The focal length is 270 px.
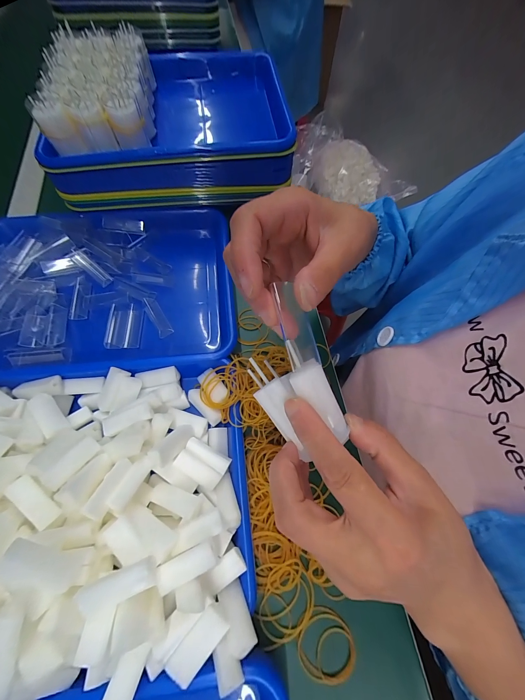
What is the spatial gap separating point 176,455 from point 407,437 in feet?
0.66

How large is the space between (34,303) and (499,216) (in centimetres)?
48.0

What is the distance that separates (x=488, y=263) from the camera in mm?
170

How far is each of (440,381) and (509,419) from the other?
50mm

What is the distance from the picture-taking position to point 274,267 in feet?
0.61

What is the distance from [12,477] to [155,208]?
359mm

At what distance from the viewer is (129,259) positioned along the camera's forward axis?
1.213 ft

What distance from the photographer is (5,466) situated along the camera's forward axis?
0.22 metres

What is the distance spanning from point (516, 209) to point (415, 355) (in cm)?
12.6

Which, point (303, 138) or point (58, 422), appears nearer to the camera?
point (58, 422)

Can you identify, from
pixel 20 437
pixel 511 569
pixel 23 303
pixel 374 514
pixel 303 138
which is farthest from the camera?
pixel 303 138

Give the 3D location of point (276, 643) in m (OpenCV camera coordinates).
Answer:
(0.012, 0.252, 0.229)

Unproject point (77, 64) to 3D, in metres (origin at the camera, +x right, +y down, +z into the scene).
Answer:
(-0.241, -0.371, 0.347)

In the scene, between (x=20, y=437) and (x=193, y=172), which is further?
(x=193, y=172)

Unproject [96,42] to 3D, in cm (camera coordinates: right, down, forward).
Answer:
(-22.9, -42.4, 36.8)

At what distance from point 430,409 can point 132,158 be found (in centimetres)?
42.7

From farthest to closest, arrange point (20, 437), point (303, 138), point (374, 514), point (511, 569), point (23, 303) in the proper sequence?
point (303, 138), point (23, 303), point (20, 437), point (511, 569), point (374, 514)

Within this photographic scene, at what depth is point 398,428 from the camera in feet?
0.74

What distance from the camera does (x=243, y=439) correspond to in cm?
29.1

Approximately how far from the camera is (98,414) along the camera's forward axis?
28.1cm

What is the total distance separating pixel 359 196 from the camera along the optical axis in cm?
147.5

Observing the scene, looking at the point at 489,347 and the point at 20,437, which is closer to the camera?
the point at 489,347

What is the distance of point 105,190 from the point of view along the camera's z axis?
1.187ft
